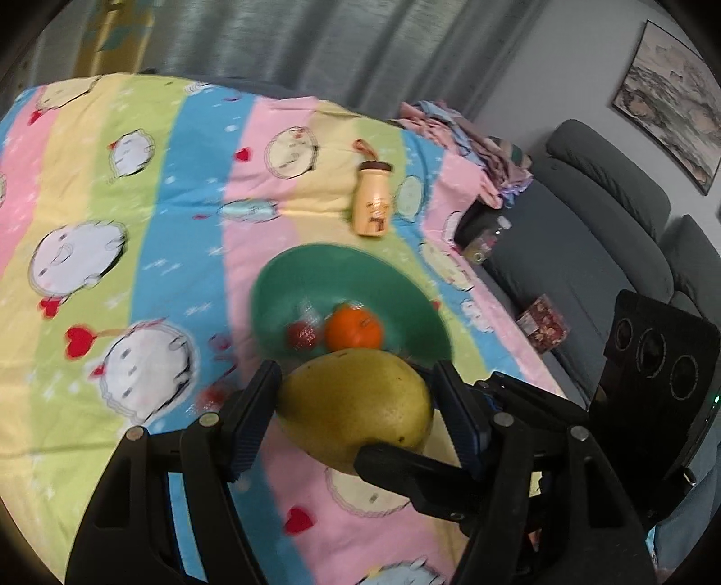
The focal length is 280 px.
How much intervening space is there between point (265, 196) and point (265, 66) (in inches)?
20.70

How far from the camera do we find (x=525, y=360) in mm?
503

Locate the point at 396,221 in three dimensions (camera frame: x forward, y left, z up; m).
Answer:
(0.615, -0.080, 0.167)

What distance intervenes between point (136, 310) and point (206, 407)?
0.444ft

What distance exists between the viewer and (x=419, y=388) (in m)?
0.101

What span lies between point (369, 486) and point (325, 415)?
0.180m

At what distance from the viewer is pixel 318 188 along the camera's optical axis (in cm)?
47.3

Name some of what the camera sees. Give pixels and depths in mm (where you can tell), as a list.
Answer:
- beige drink bottle [372, 200]: 475 mm
- grey sofa [608, 211]
- green bowl [315, 274]: 309 mm
- striped cartoon bedspread [112, 202]
- large yellow-green pomelo [355, 405]: 90 mm
- small red fruit [301, 335]: 276 mm

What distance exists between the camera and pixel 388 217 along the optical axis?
0.492 meters

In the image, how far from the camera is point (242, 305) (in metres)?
0.293

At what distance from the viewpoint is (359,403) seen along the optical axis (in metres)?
0.090

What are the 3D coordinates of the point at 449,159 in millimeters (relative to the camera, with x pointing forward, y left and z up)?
(601, -217, 335)

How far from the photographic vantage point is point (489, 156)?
61.8 cm

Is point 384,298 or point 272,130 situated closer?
point 384,298

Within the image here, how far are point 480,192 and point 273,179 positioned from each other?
1.658 ft

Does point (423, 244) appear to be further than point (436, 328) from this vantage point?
Yes

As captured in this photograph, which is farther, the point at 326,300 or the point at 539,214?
the point at 539,214

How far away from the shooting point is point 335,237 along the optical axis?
472 millimetres
